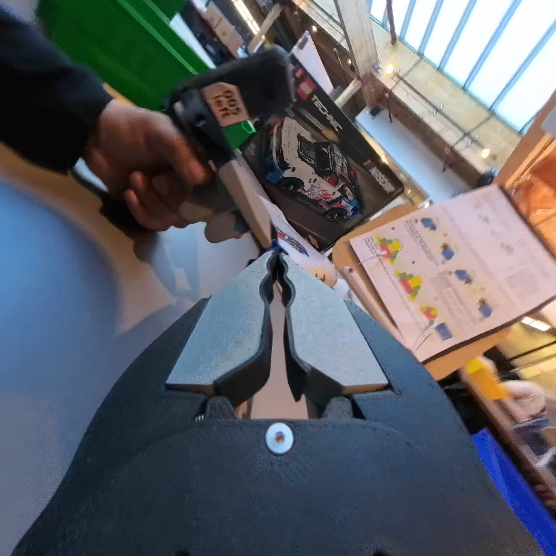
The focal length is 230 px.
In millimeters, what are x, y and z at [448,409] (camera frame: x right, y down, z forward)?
(43, 33, 59)

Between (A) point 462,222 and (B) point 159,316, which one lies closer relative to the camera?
(B) point 159,316

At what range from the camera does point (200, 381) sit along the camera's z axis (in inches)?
2.55

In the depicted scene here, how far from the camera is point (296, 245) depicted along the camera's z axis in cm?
45.8

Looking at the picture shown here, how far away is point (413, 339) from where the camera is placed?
1.506 feet

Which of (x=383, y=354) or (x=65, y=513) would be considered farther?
(x=383, y=354)

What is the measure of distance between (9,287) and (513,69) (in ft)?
23.906

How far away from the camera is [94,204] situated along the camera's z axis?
21.2 centimetres

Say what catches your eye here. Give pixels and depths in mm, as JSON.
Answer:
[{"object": "Lego set box", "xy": [318, 168], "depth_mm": 599}, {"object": "board", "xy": [451, 270], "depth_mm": 490}]

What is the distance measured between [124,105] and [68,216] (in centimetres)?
10.4

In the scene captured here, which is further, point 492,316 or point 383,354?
point 492,316

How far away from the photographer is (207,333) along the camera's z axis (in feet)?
0.261

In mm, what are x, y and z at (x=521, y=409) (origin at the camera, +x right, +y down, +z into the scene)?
(1615, 873, 1544)

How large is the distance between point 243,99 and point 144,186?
0.121 m

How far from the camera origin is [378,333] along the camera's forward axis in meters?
0.081

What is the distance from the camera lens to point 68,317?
148 mm

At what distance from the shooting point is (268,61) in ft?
0.639

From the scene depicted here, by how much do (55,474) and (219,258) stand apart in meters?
0.231
